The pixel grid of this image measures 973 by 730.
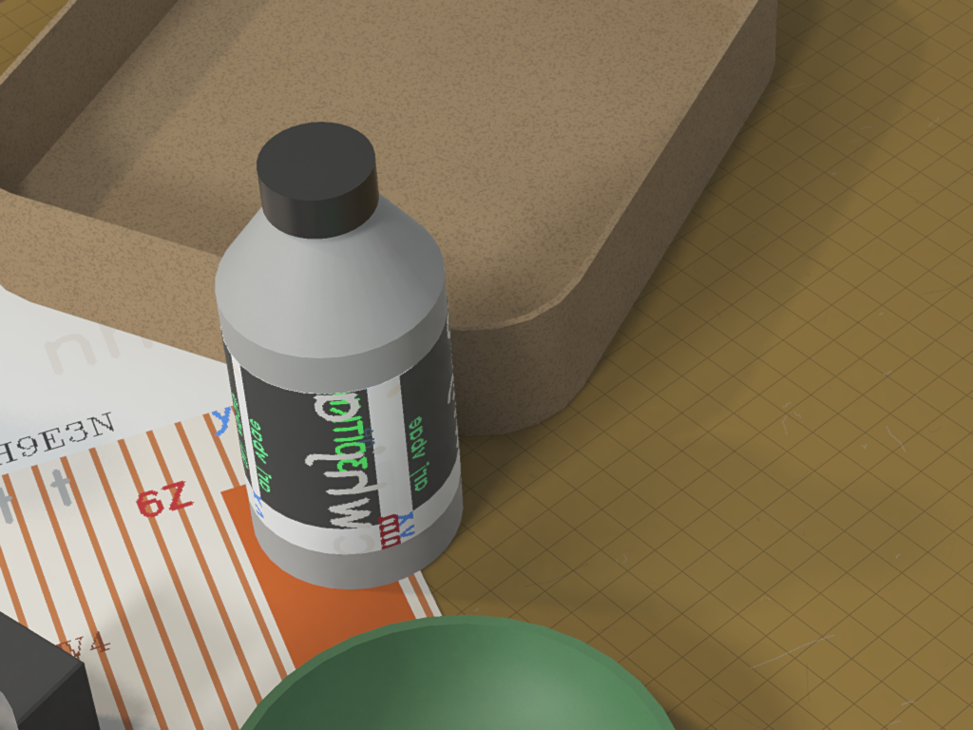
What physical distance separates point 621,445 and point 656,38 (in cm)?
18.2

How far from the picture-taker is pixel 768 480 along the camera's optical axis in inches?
30.85

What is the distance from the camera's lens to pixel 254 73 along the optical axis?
3.006 feet

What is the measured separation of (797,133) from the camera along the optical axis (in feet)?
2.916

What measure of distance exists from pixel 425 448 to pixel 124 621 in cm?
9.9

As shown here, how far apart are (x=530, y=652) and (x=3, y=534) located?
0.166 m

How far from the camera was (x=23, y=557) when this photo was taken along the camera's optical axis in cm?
77.4

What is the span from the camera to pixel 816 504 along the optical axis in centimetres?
77.6

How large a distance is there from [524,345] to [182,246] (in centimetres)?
10.6

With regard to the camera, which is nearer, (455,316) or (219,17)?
(455,316)

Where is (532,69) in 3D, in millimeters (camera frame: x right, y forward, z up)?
(15, 911, 98)

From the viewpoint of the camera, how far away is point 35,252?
82.9cm

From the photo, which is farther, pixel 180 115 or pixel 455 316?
pixel 180 115

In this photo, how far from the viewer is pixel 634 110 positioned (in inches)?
35.19

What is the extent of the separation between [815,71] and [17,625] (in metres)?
0.351

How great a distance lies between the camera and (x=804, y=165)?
2.879 feet

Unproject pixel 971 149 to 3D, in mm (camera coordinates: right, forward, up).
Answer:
(156, 879, 69)

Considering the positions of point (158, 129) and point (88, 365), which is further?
point (158, 129)

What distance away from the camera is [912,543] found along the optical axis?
765mm

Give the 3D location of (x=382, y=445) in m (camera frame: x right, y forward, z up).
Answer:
(-0.027, 0.722, -0.021)

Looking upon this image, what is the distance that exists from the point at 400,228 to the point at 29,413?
6.50 inches
